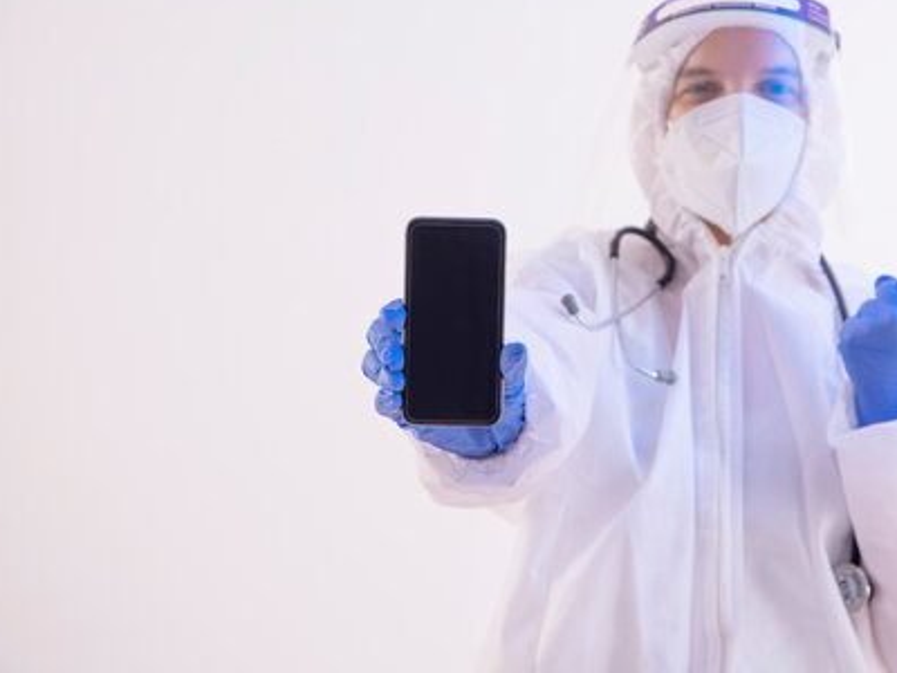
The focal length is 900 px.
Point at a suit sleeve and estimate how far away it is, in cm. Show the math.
Pixel: (541, 393)
Edge pixels: (483, 505), (581, 263)
Apparent size = √((581 − 483)² + (505 − 263)²) = 261 px
Actual size ≈ 21.1 cm
Distance = focal length × actual size ÷ apparent size = 900 × 21.1 ÷ 261 = 72.8 cm
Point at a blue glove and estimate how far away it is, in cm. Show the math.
Pixel: (442, 436)
Edge pixels: (368, 351), (519, 434)
Apparent size = √((519 − 368)² + (434 − 351)²) = 172 px
Actual size ≈ 13.0 cm
Distance = focal length × actual size ÷ apparent size = 900 × 13.0 ÷ 172 = 68.0 cm
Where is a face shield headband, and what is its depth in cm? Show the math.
Pixel: (741, 3)
Edge pixels: (658, 5), (826, 7)
Apparent size = √((826 − 658)² + (7 − 5)²) = 168 px
Actual size ≈ 17.8 cm
Distance = focal length × actual size ÷ apparent size = 900 × 17.8 ÷ 168 = 95.4 cm
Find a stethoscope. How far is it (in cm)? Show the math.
Pixel: (842, 570)
Edge pixels: (613, 234), (868, 597)
Apparent size = √((868 − 613)² + (597 − 234)²) = 444 px
Actual size ≈ 38.8 cm
Distance = focal length × actual size ÷ apparent size = 900 × 38.8 ÷ 444 = 78.6 cm
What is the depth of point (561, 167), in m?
1.341
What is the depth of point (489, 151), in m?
1.324
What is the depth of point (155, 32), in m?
1.290
